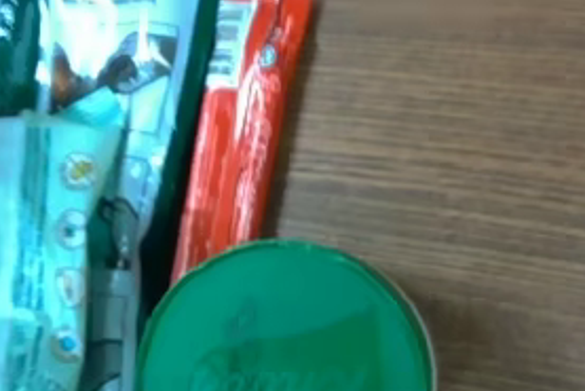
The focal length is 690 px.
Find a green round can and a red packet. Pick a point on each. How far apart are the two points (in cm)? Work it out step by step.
Green round can: pixel (284, 358), depth: about 15.0 cm
Red packet: pixel (265, 9), depth: about 23.7 cm
Gap in the image plane: about 11.0 cm
Depth gap = 23.7 - 15.0 = 8.7 cm
Straight-line distance = sqrt(gap in the image plane^2 + depth gap^2) = sqrt(11.0^2 + 8.7^2) = 14.0 cm
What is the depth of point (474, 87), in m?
0.226
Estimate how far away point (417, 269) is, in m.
0.226
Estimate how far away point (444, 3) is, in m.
0.230
